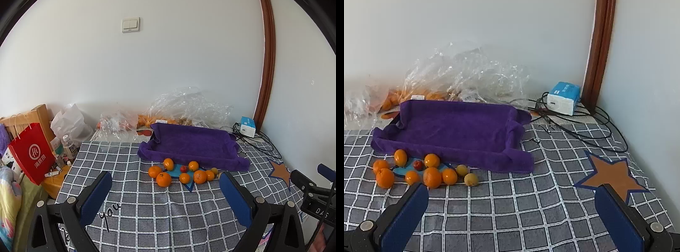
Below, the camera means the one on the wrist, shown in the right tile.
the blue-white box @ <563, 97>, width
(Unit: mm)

99 mm

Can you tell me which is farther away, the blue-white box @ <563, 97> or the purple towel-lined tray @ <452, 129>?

The blue-white box

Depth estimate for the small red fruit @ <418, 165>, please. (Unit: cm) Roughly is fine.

38 cm

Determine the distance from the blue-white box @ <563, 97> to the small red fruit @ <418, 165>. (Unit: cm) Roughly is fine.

45 cm

